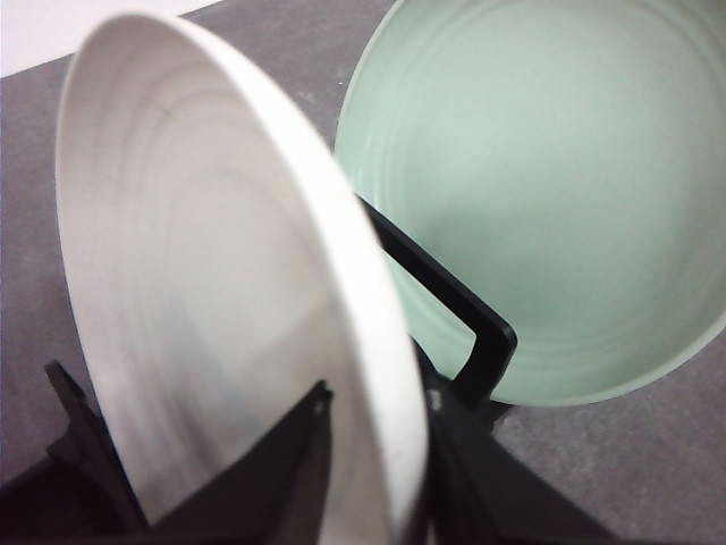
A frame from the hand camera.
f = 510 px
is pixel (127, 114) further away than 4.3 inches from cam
Yes.

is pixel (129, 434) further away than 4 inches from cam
Yes.

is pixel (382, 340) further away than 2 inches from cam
Yes.

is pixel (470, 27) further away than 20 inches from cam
No.

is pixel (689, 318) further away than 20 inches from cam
No.

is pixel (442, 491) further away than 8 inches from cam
No.

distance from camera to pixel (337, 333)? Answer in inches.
5.3

